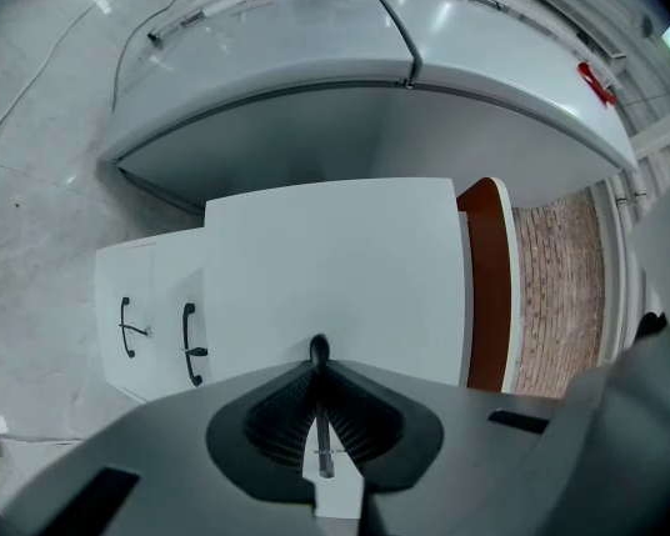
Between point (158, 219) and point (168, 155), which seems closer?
point (168, 155)

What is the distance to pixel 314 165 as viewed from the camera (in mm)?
452

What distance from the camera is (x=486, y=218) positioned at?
0.174 m

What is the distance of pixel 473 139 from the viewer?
317 millimetres

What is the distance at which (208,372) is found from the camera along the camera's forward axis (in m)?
0.214

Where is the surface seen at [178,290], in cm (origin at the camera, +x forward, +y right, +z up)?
(22.8, -23.1, -3.4)

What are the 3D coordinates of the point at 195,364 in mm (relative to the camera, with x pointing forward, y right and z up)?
(216, -199, -140)

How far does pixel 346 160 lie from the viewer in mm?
435

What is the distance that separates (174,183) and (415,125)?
653 mm

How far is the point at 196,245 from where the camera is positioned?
0.752 ft

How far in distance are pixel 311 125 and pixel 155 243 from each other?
35.1 cm

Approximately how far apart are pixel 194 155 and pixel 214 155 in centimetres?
4.9

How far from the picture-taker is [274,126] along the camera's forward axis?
0.301 meters

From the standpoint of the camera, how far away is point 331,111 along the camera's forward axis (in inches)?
10.84

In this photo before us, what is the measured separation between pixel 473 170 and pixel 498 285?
0.473 meters

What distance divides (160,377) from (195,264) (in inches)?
8.86

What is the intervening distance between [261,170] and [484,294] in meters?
0.538

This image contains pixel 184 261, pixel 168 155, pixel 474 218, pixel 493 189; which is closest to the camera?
pixel 493 189

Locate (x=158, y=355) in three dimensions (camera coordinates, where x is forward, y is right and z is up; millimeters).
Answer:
(227, -297, -150)

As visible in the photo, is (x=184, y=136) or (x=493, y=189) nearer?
(x=493, y=189)

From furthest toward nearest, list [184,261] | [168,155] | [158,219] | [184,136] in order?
[158,219], [168,155], [184,136], [184,261]

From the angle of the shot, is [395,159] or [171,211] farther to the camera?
[171,211]

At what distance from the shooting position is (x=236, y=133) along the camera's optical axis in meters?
0.301
